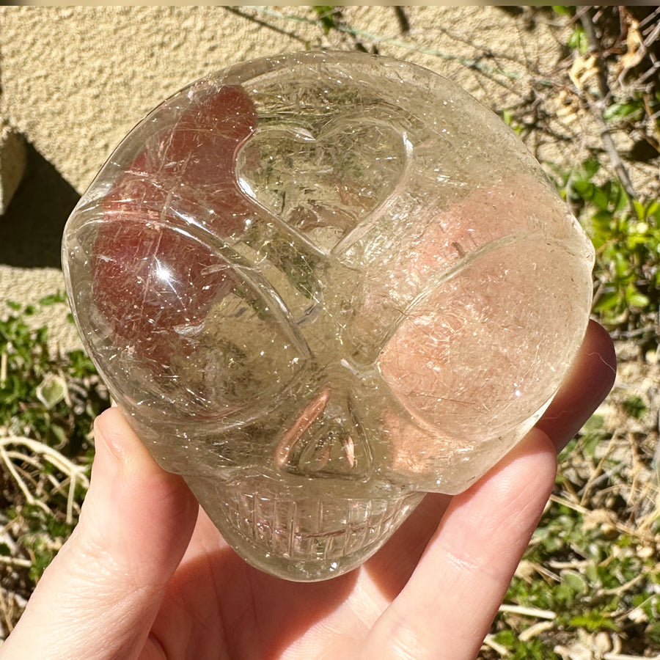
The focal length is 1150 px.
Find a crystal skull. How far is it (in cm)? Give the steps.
Location: (326, 298)
Opposite edges: (88, 191), (550, 397)
Size in pixels = sqrt((550 - 88)^2 + (397 - 191)^2) = 506 px
True size ≈ 9.2 cm
Depth = focal length * true size / size in pixels = 1150 * 9.2 / 506 = 20.9 cm
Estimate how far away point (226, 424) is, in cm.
20.9
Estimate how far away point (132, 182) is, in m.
0.210
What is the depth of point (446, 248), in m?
0.207
